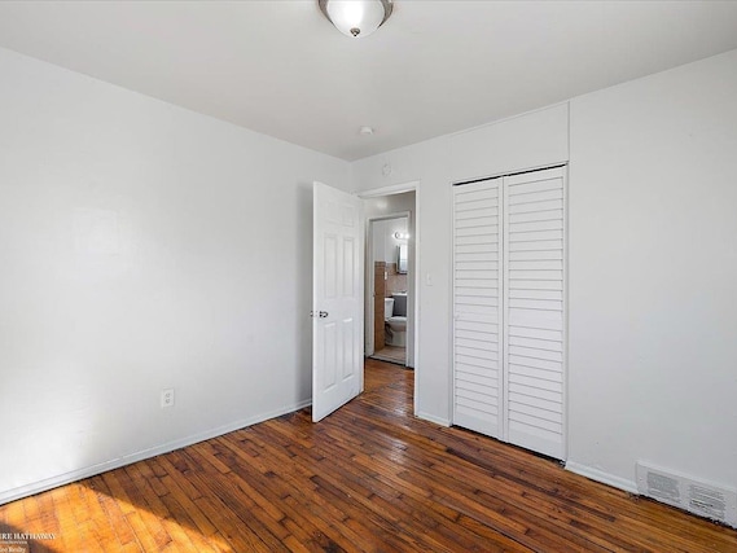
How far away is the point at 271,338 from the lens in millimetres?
3231

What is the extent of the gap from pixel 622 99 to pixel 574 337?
1.51m

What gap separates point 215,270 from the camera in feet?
9.40

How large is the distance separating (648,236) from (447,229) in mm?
1386

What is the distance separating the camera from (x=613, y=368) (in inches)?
86.5

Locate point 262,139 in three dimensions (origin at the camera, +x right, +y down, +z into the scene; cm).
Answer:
(-90, -117, 314)

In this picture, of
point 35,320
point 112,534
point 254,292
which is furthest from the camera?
point 254,292

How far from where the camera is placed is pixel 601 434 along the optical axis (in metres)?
2.23

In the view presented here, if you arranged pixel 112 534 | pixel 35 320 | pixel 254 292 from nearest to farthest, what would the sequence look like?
pixel 112 534
pixel 35 320
pixel 254 292

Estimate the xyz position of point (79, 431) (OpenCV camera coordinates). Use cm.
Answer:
(-174, 94, 225)

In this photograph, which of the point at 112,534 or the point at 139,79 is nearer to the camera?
the point at 112,534

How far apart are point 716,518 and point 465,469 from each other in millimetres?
1285

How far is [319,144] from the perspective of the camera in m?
3.36

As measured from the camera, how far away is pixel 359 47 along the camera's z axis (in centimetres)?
189

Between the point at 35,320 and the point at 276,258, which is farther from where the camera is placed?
the point at 276,258

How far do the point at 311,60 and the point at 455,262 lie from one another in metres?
1.81

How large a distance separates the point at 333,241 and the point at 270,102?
124 centimetres

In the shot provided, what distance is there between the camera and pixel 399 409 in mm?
3366

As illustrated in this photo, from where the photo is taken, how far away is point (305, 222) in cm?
347

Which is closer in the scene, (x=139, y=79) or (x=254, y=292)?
(x=139, y=79)

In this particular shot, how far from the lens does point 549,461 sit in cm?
245

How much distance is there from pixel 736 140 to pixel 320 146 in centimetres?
290

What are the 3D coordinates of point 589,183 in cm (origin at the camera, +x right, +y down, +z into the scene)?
(143, -60, 230)
